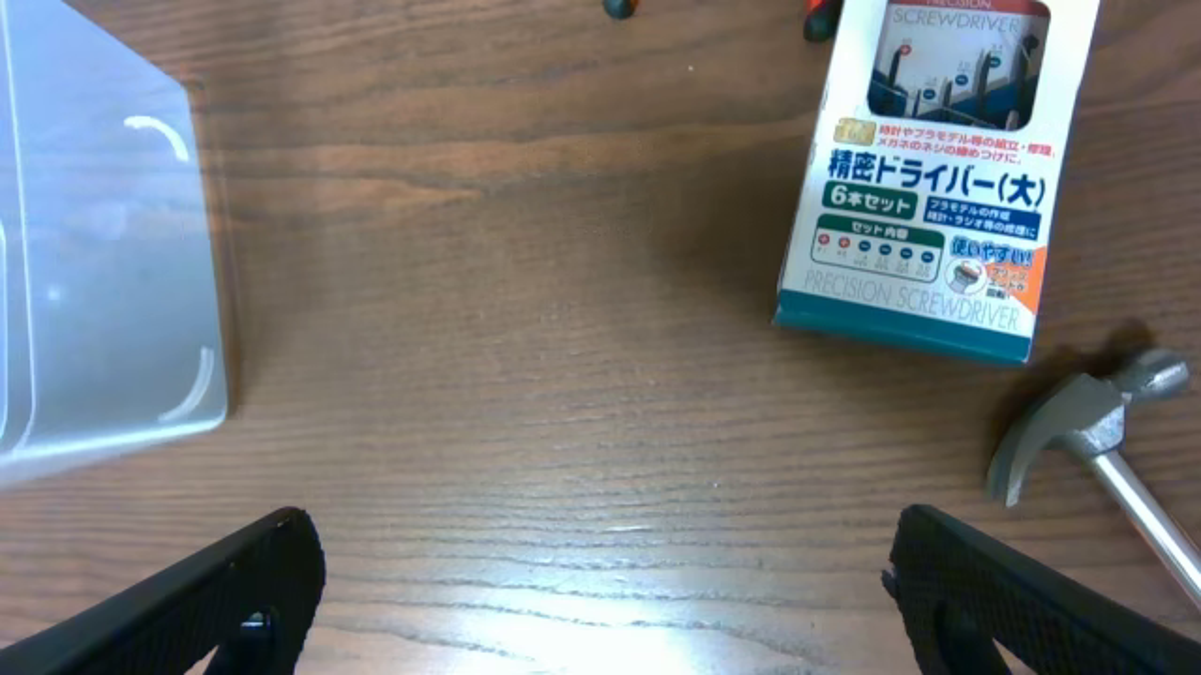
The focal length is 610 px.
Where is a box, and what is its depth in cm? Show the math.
Position in the image: (914, 265)
Edge pixels: (813, 137), (1057, 186)
Apparent size = sqrt((1057 - 813)**2 + (186 - 137)**2) = 249 px
Physical size ~ 7.4 cm
Distance from the camera = focal length * physical size / apparent size = 610 * 7.4 / 249 = 18.1 cm
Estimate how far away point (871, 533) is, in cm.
20.5
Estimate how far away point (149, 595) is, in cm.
6.5
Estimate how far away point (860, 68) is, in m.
0.202
